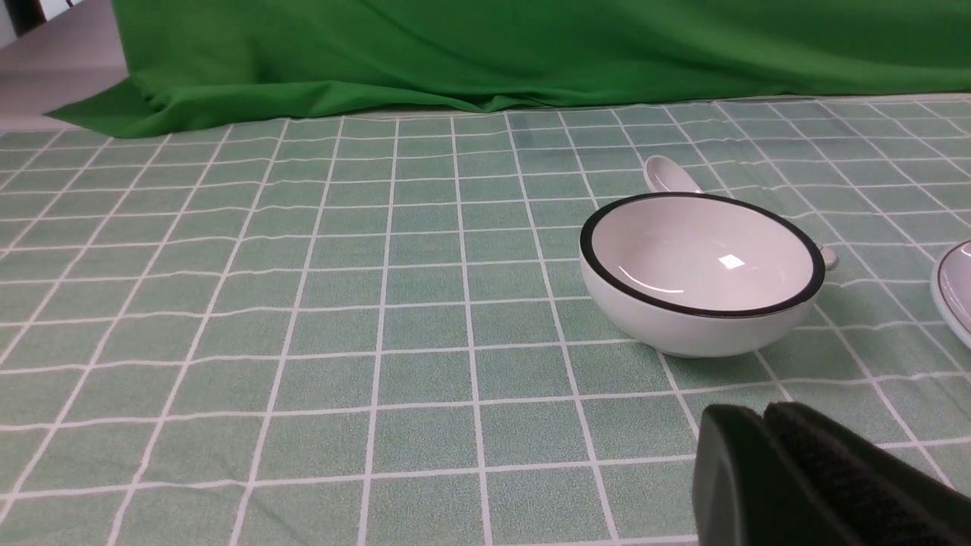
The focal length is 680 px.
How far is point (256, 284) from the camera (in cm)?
40.4
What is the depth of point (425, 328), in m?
0.368
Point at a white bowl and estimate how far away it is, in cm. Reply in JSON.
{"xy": [701, 265], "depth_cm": 36.4}
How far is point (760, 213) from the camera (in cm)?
36.0
